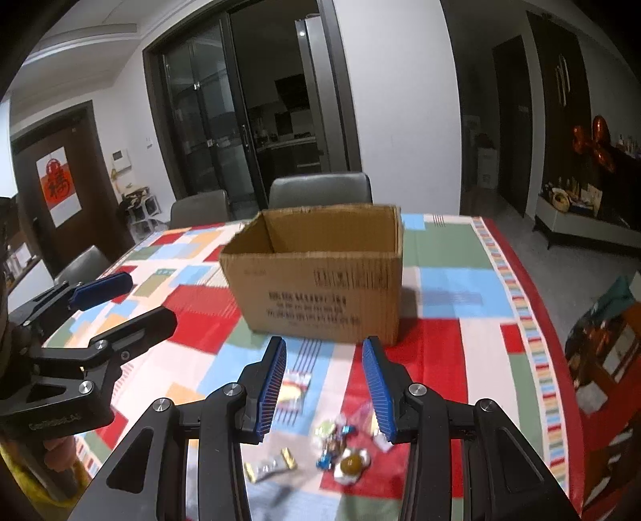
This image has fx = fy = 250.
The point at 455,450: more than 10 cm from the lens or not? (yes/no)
Yes

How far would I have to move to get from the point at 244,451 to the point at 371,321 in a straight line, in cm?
23.0

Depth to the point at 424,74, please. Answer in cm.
89.5

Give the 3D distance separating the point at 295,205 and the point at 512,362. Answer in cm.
77.1

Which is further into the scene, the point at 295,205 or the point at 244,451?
point at 295,205

